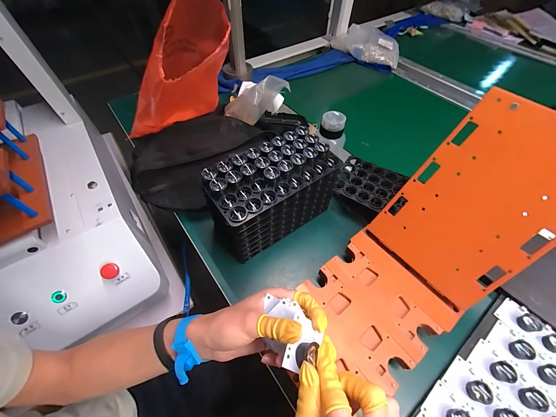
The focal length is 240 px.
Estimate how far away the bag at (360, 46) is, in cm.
82.9
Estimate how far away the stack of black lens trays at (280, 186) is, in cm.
38.2
